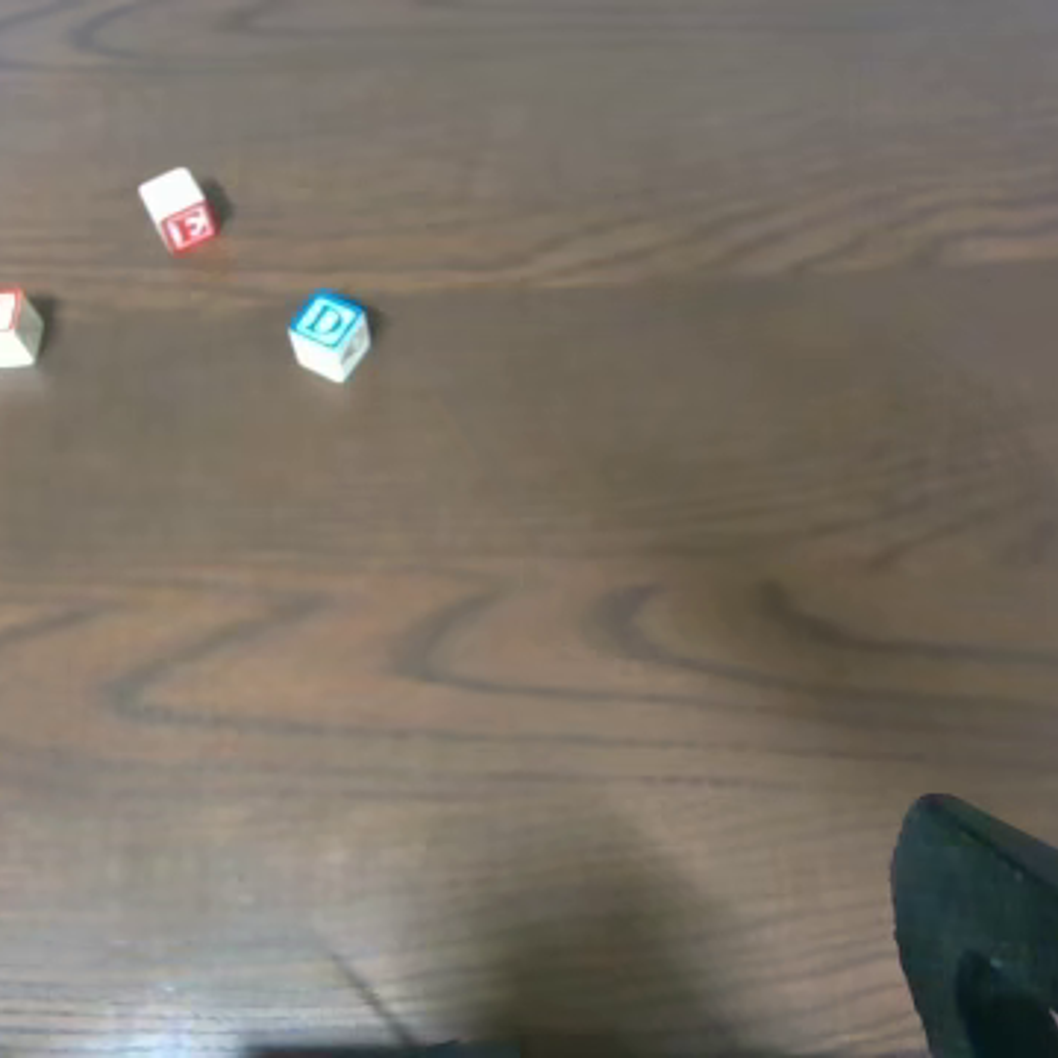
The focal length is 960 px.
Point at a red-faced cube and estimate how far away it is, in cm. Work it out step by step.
Pixel: (180, 210)
Opposite edges: (161, 175), (196, 243)
Size in the image = √((196 − 161)² + (243 − 175)²) = 76 px
Physical size ≈ 4.2 cm
Depth = focal length × physical size / size in the image = 960 × 4.2 / 76 = 53.1 cm
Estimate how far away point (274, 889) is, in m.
0.41
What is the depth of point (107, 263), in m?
0.56
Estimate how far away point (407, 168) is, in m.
0.57
